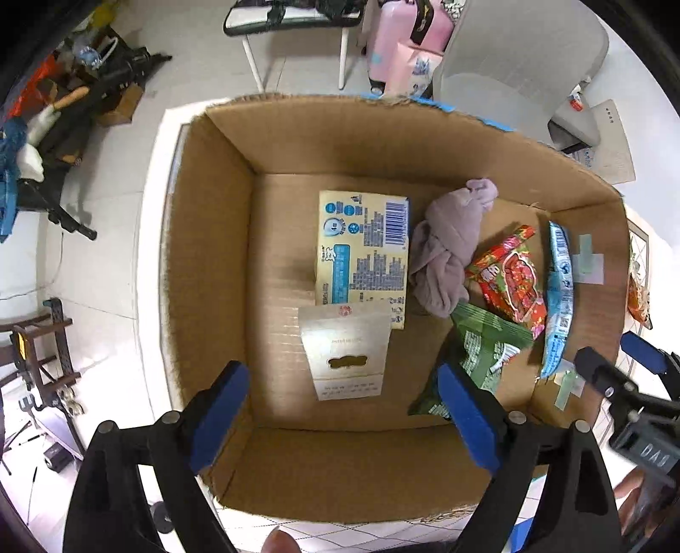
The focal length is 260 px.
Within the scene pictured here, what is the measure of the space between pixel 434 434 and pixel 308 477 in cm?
13.0

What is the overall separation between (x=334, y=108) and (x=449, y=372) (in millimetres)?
138

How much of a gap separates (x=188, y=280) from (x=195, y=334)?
0.032 metres

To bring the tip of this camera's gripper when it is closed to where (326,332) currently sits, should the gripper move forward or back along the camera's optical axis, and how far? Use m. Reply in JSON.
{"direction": "forward", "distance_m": 0.025}

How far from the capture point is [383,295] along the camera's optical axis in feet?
0.561

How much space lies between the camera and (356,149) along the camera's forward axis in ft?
0.518

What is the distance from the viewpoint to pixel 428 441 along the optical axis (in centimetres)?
20.8

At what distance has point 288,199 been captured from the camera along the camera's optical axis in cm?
20.7

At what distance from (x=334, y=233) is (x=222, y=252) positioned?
0.077 meters

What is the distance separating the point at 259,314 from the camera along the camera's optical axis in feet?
0.707

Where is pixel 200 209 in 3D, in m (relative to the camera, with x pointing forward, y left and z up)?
(0.128, 0.081, 0.046)

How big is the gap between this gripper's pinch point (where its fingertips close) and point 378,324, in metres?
0.038

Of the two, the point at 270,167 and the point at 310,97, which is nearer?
the point at 310,97

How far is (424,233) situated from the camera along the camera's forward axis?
0.643 ft

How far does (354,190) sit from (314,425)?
0.716 ft

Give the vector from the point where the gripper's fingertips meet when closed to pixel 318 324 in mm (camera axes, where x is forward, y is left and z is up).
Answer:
(20, 14, 15)

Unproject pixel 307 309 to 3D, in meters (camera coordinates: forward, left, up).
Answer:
(0.153, 0.021, -0.012)

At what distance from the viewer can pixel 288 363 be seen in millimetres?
221

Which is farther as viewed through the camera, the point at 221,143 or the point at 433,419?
the point at 433,419

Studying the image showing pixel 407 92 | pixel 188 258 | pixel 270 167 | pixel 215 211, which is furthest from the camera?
pixel 407 92

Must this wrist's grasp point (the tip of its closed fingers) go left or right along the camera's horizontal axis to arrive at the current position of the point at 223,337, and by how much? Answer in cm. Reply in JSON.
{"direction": "left", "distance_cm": 8.5}

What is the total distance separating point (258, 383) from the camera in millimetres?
221

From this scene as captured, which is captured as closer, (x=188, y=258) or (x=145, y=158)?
(x=188, y=258)

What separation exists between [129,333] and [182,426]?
131.2cm

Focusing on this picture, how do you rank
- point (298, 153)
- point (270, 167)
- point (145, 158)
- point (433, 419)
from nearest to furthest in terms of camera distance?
1. point (298, 153)
2. point (270, 167)
3. point (433, 419)
4. point (145, 158)

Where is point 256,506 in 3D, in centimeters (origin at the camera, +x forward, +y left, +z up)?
(12.7, 6.0, -15.1)

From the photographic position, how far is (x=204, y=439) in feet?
0.223
